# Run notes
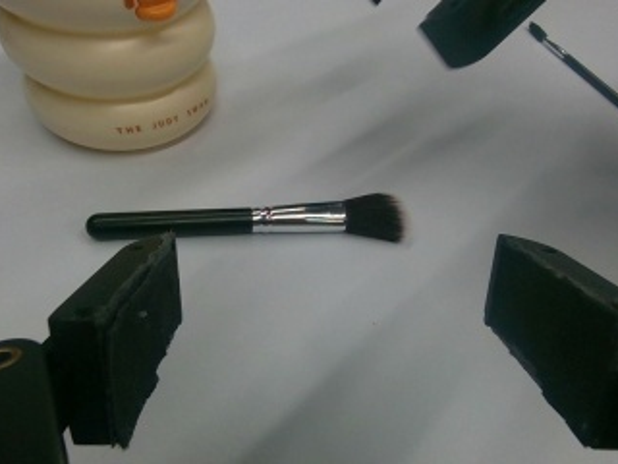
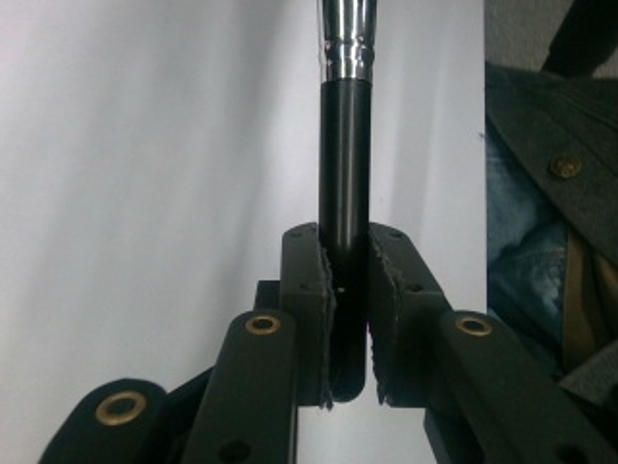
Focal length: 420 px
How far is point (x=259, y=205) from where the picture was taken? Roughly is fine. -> About 17 centimeters
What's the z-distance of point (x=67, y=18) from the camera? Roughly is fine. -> About 20 centimeters
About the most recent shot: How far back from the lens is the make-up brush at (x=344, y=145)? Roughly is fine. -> About 9 centimeters
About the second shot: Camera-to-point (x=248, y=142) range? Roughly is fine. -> About 18 centimeters
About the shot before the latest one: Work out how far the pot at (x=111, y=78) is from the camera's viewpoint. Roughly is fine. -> About 19 centimeters
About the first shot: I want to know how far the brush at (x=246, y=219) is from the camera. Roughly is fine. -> About 20 centimeters
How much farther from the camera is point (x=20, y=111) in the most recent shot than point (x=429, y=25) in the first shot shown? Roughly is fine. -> 5 centimeters
